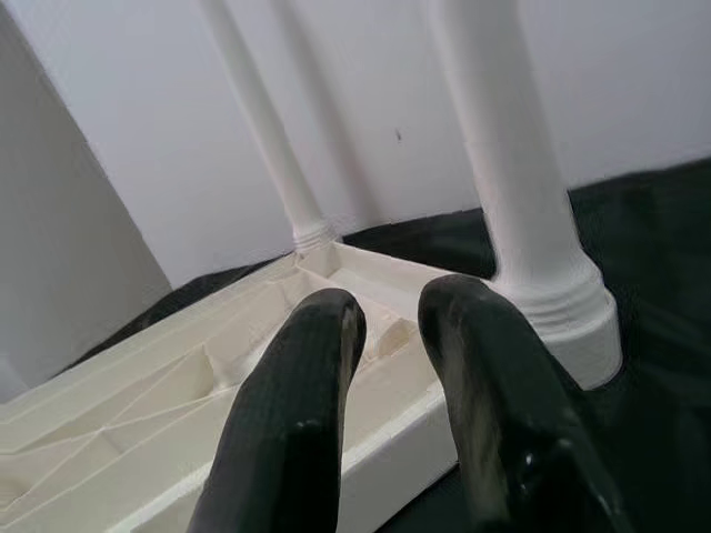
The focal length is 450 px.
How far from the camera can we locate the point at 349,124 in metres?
0.559

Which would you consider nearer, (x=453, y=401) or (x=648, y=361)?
(x=453, y=401)

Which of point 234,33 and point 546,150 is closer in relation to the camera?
point 546,150

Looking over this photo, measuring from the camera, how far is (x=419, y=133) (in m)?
0.521

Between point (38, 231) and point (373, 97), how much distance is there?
2.259 ft

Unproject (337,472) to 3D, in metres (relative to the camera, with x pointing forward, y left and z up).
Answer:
(0.064, 0.002, -0.030)

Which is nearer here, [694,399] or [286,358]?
[286,358]

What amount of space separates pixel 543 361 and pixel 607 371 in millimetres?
199

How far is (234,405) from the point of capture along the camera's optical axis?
0.065m

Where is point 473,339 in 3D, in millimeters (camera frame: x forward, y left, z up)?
(71, -19, -12)

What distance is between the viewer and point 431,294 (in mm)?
94

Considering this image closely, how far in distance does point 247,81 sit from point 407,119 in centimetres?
18.6

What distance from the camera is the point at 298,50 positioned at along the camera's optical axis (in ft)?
1.802

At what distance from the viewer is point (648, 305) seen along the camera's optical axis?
0.278 m

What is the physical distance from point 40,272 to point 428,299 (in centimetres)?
94.6

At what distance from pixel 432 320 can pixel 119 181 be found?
2.847 feet

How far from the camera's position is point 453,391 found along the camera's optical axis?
3.09 inches

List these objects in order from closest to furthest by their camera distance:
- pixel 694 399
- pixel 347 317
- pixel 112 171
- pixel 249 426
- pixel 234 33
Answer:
pixel 249 426 → pixel 347 317 → pixel 694 399 → pixel 234 33 → pixel 112 171

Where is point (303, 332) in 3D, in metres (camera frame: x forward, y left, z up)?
(0.073, 0.008, -0.011)

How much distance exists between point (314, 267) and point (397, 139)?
0.192m

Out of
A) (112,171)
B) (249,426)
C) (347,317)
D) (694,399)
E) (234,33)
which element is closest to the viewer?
(249,426)

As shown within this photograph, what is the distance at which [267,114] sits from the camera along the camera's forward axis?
1.490 feet

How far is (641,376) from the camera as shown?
22.2 centimetres
